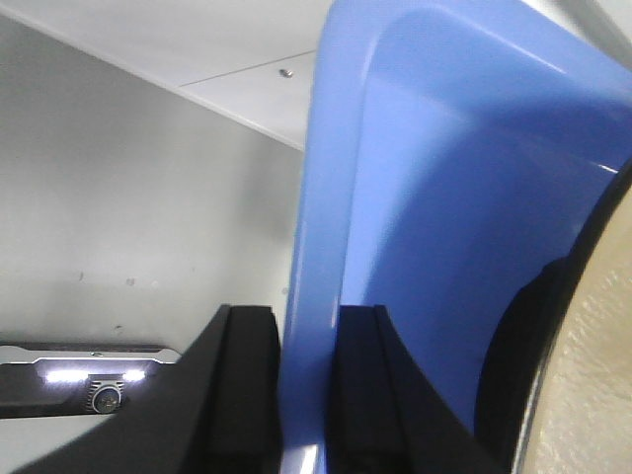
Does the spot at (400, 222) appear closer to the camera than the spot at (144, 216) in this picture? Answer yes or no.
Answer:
yes
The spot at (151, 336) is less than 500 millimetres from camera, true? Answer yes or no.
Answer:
no
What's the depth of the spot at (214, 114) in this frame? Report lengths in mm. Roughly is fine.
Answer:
The camera is 1137 millimetres from the spot at (214, 114).
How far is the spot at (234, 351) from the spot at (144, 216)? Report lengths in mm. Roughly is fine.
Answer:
About 1015 millimetres, straight-line.
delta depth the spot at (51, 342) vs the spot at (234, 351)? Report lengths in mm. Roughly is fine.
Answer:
Roughly 891 millimetres farther from the camera.
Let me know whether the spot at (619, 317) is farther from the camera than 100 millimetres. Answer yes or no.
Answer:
yes
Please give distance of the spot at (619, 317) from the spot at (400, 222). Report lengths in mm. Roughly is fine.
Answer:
They're about 80 millimetres apart.
